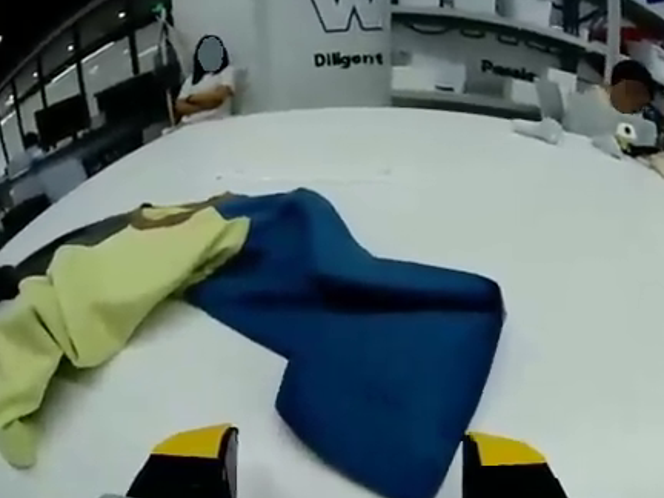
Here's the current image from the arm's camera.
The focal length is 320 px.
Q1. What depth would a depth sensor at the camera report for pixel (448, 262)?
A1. ~23.7 cm.

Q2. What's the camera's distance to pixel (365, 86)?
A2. ~231.3 cm.

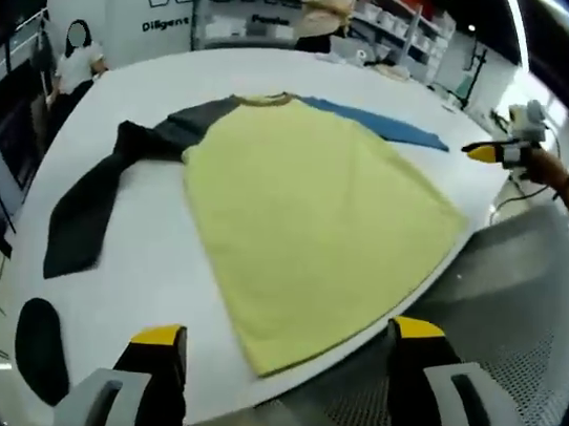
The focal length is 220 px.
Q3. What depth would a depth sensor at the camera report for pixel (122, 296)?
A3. ~14.5 cm.

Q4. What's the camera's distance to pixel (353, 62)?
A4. ~104.7 cm.

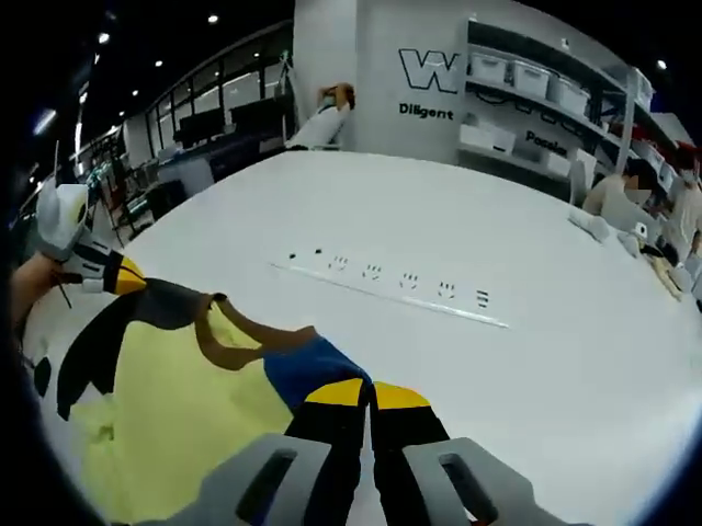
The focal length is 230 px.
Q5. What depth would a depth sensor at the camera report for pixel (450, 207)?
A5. ~39.8 cm.

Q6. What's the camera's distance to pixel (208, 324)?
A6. ~18.6 cm.

